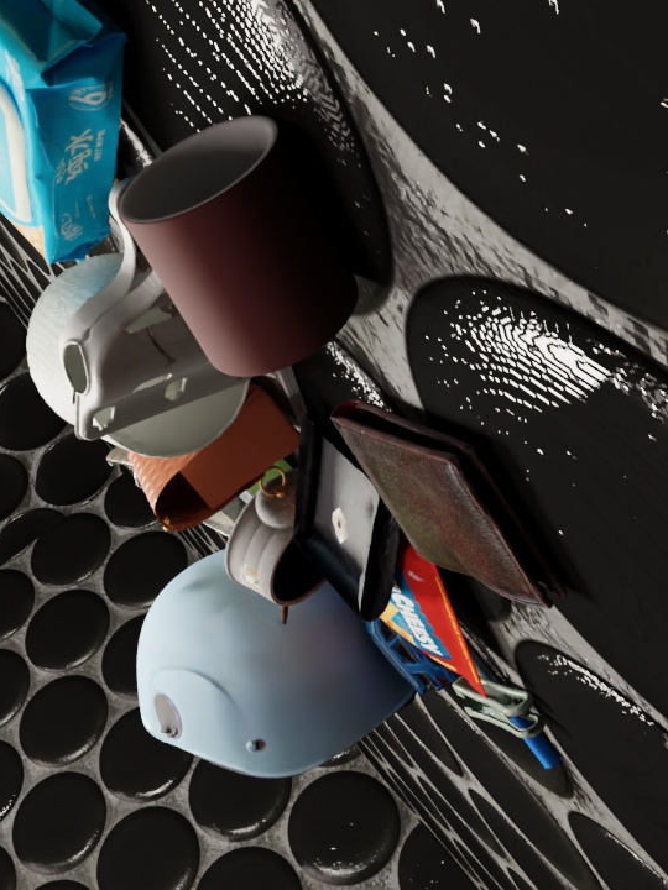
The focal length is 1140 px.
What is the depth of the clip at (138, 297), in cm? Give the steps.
Edge pixels: (116, 184), (235, 389)
Real span ≈ 12.8 cm
Span in the image = √((235 - 116)² + (389 - 184)²) = 237 px
Distance = focal length · real span / span in the image = 1140 · 12.8 / 237 = 61.6 cm
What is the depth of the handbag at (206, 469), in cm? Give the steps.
Edge pixels: (146, 500), (291, 419)
Real span ≈ 11.9 cm
Span in the image = √((291 - 146)² + (500 - 419)²) = 166 px
Distance = focal length · real span / span in the image = 1140 · 11.9 / 166 = 81.7 cm
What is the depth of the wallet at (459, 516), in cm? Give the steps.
Edge pixels: (334, 410), (551, 604)
Real span ≈ 14.4 cm
Span in the image = √((551 - 334)² + (604 - 410)²) = 291 px
Distance = focal length · real span / span in the image = 1140 · 14.4 / 291 = 56.4 cm
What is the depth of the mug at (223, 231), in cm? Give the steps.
Edge pixels: (180, 140), (313, 354)
Real span ≈ 10.9 cm
Span in the image = √((313 - 180)² + (354 - 140)²) = 252 px
Distance = focal length · real span / span in the image = 1140 · 10.9 / 252 = 49.3 cm
